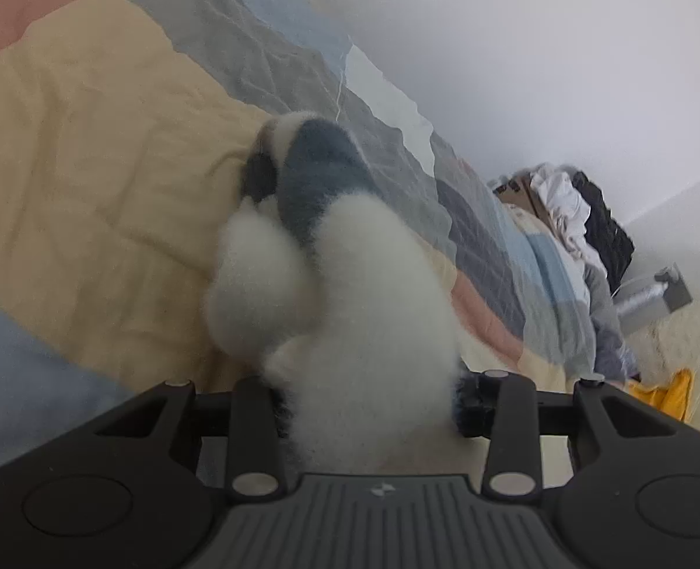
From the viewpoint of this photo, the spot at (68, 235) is 14.4 centimeters away.
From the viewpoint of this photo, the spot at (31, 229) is 13.1 centimeters away.
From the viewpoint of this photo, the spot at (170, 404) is 9.0 centimeters away.
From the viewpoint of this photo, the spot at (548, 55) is 93.3 centimeters away.
